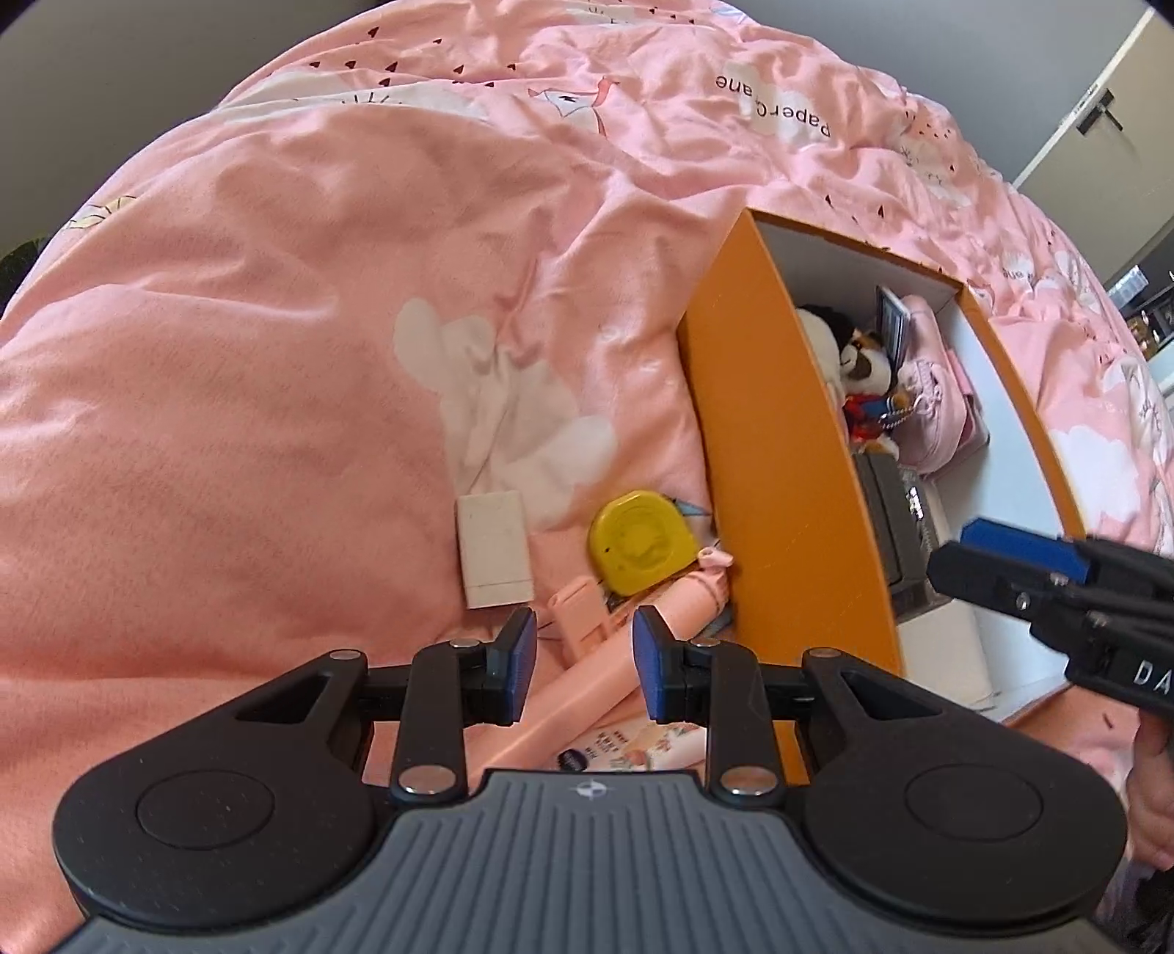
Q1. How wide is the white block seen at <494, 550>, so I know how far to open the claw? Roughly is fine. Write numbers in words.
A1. Thirty-four millimetres.

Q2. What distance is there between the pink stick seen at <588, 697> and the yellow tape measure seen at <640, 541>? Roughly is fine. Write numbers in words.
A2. Ninety millimetres.

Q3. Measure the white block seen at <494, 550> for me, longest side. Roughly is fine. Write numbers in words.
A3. Fifty-four millimetres.

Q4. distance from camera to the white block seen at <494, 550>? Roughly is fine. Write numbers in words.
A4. Two hundred fifty-nine millimetres.

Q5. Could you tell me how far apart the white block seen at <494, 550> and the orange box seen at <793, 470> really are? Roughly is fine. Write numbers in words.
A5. One hundred forty-six millimetres.

